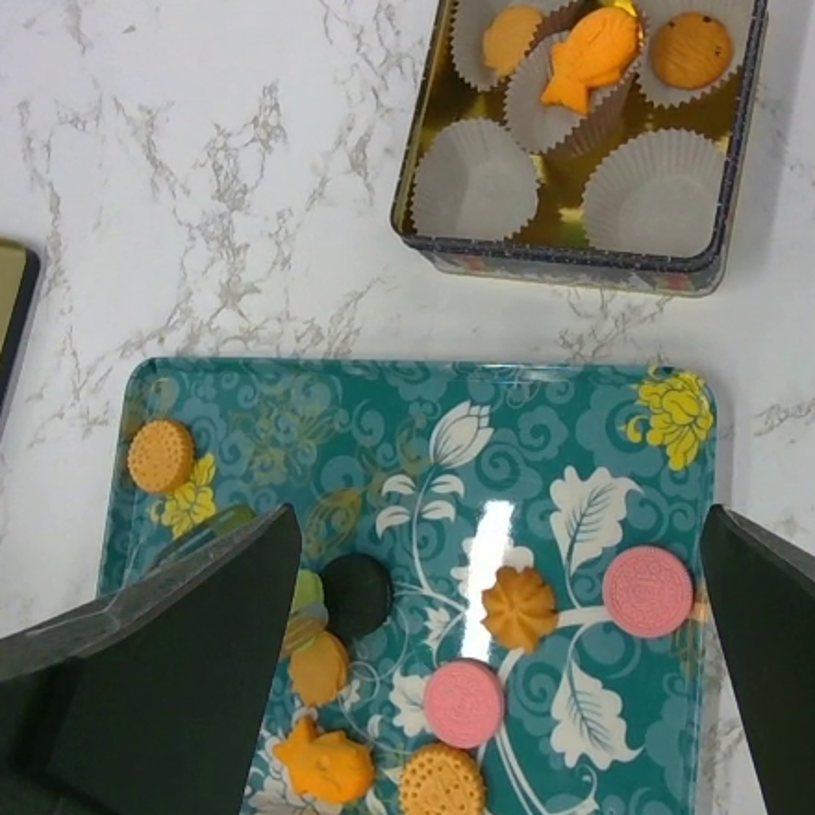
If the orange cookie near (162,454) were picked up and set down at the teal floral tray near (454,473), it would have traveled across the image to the right.
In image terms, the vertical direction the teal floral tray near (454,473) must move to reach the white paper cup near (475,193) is up.
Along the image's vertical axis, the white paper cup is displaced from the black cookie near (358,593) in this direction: up.
